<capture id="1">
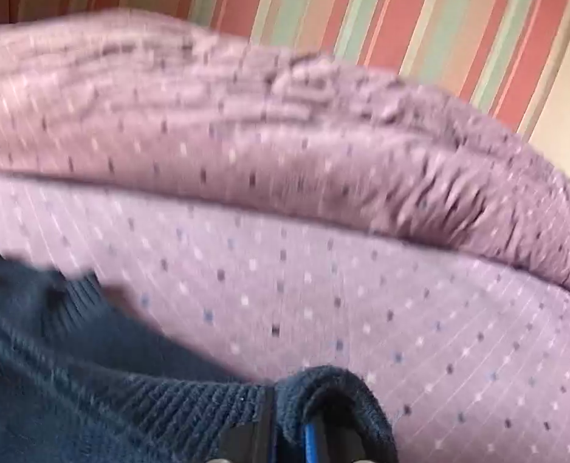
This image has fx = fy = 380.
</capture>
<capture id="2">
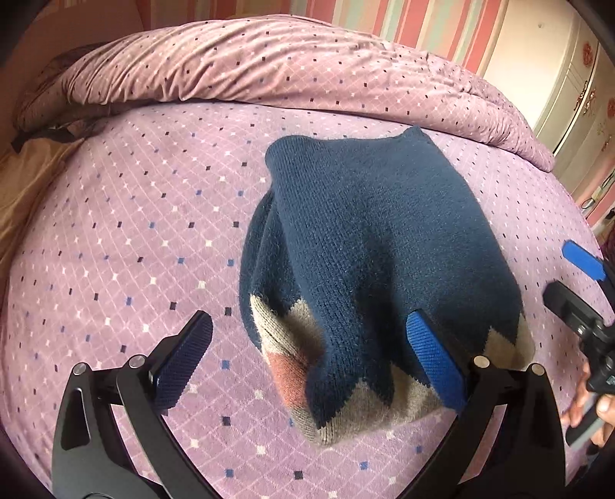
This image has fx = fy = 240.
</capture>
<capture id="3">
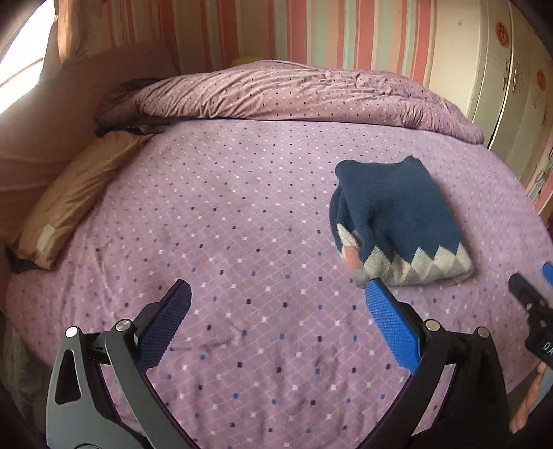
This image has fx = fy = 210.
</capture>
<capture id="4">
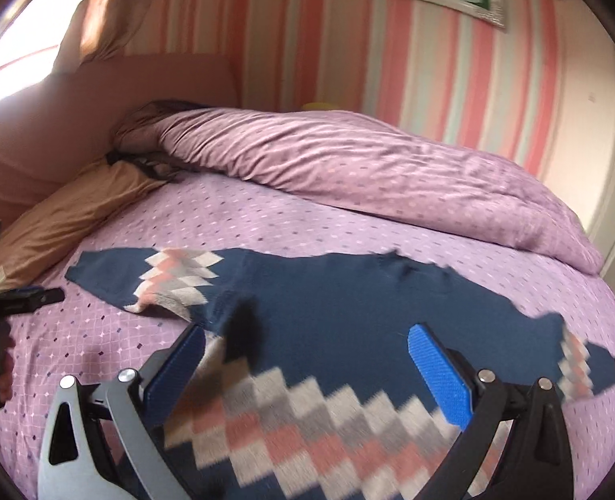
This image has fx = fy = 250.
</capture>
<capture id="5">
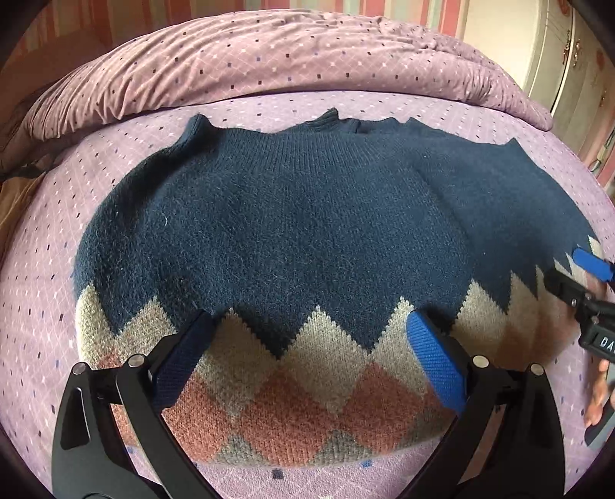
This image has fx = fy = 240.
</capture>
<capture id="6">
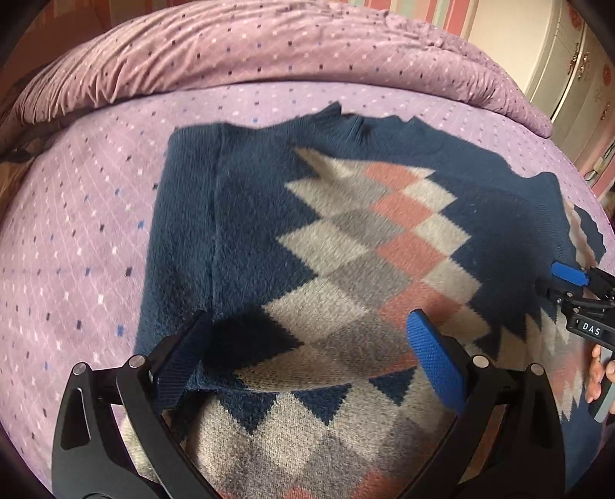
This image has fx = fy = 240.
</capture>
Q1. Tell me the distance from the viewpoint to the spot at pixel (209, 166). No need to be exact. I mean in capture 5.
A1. About 18 centimeters

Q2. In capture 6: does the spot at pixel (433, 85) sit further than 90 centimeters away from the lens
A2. No

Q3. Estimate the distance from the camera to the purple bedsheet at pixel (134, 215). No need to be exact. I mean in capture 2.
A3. About 24 centimeters

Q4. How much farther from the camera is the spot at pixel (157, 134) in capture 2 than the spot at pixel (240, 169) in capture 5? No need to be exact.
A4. 15 centimeters

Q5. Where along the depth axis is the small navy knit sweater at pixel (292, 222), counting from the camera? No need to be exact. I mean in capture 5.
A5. About 15 centimeters

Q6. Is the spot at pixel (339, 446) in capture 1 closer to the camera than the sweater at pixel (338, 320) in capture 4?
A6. Yes

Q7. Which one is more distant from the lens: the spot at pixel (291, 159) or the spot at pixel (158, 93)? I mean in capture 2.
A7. The spot at pixel (158, 93)

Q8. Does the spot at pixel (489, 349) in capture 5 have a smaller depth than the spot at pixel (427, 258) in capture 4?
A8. Yes

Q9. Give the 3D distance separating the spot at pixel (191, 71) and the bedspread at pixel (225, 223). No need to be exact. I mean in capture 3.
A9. About 171 centimeters

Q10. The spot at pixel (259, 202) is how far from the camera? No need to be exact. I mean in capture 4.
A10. About 61 centimeters

